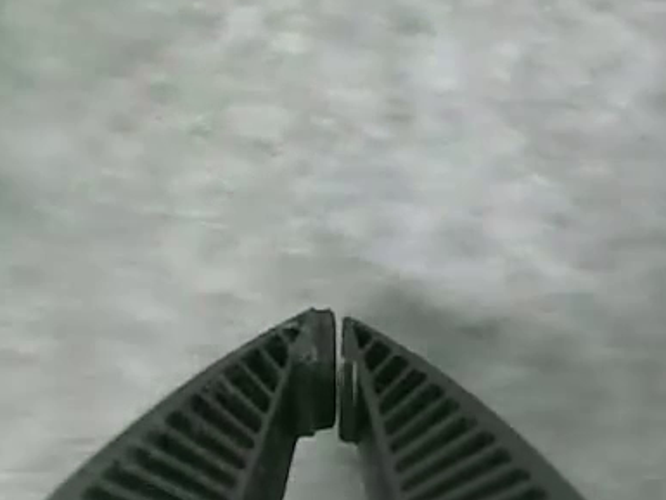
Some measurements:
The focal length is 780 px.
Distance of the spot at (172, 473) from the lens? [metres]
0.096 metres

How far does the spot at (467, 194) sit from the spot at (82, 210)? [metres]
0.069 metres

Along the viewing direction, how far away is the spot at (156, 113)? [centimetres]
14.2 centimetres

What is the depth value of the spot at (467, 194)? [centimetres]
14.1 centimetres

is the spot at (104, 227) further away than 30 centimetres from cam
nope

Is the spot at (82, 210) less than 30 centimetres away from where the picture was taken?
yep

